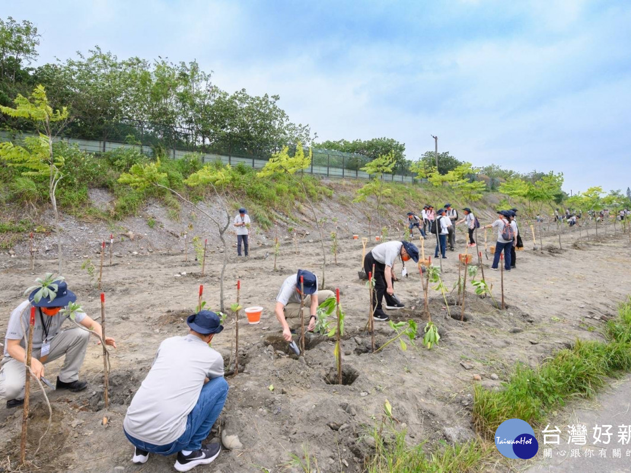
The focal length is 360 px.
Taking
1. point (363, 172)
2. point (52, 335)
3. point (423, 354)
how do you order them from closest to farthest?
point (52, 335), point (423, 354), point (363, 172)

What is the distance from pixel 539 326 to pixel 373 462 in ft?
12.7

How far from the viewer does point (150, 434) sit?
7.38ft

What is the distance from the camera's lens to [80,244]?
10.9 m

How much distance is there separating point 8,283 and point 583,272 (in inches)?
516

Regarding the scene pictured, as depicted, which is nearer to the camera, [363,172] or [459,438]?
[459,438]

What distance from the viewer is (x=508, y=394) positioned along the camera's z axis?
10.6 feet

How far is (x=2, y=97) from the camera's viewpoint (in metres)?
13.9

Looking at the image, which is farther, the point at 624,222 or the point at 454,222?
the point at 624,222

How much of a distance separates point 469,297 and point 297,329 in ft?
10.6

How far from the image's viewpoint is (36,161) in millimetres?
6451

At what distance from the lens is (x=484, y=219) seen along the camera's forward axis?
30.8 meters

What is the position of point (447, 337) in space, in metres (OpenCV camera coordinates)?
(1.68, 1.29, 4.62)

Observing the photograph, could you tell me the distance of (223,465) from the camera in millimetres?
2410

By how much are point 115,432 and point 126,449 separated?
0.25 m

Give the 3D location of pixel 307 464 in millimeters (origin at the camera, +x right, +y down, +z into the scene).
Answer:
(-52, 1503, 2393)

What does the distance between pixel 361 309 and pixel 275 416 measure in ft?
10.3

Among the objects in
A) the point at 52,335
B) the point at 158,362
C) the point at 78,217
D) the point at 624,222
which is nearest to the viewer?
the point at 158,362

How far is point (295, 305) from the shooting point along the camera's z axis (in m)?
4.66

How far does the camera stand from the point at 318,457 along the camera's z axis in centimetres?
251

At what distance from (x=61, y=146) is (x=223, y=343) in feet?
40.1

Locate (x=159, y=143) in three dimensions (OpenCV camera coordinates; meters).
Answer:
(-7.92, -4.73, 18.44)

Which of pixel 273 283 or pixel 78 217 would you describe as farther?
pixel 78 217
